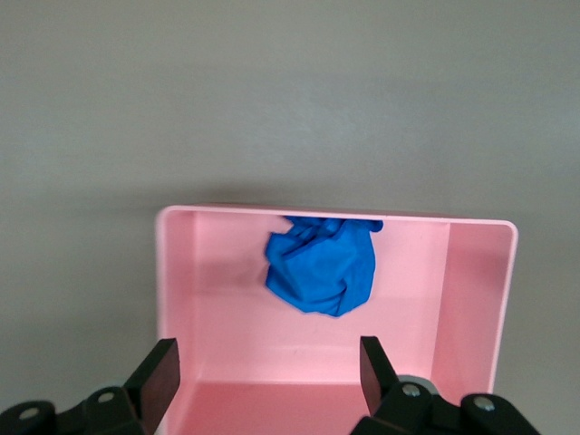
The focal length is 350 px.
In order to align with the blue wad, should the arm translate left or right? -> right
What's the z-distance of the blue wad from the camera (metres)? Number only. -> 0.369
How far forward of the tool tip is the pink bin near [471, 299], along the tool axis (metres)? Number only. -> 0.207
right shift needed to reach the pink bin? (yes/no) -> yes
